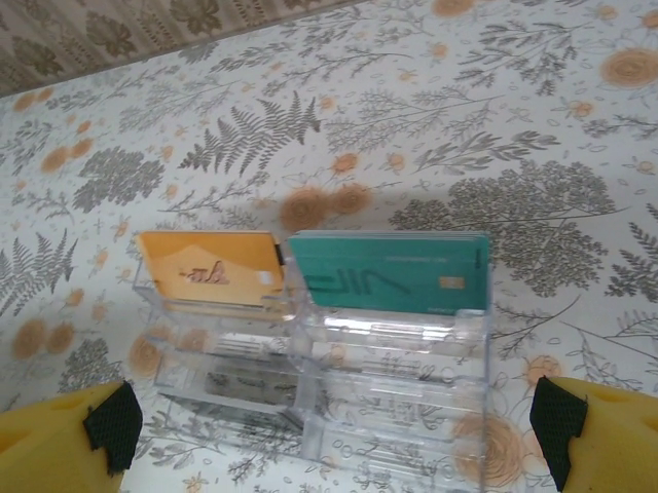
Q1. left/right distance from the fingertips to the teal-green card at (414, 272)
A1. 3.8 cm to the right

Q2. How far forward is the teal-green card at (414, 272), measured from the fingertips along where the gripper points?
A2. ~9.2 cm

